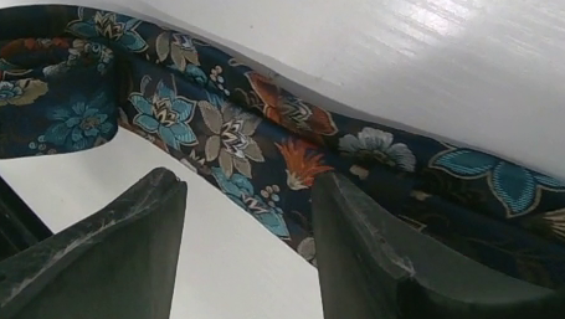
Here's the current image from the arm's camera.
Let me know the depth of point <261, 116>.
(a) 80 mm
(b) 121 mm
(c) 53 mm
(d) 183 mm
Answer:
(d) 183 mm
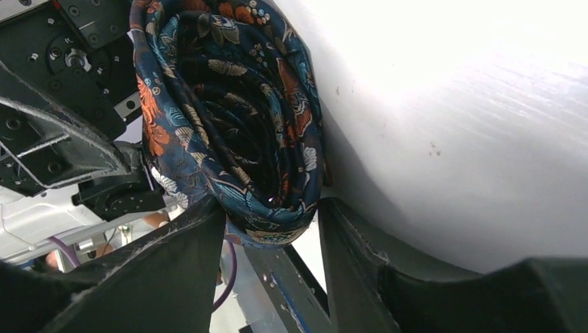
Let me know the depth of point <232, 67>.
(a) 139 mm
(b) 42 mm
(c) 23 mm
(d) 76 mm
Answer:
(a) 139 mm
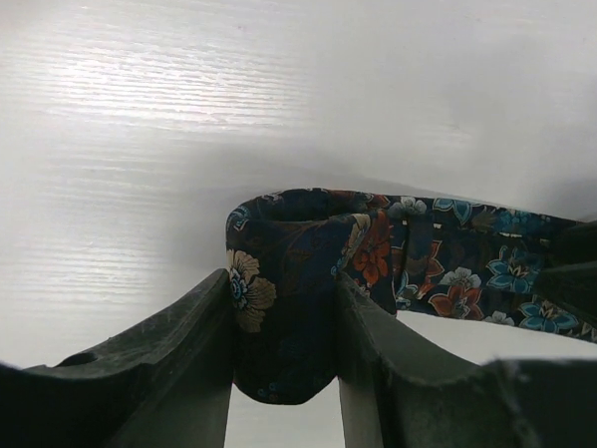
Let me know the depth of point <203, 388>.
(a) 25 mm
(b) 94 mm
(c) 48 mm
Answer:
(b) 94 mm
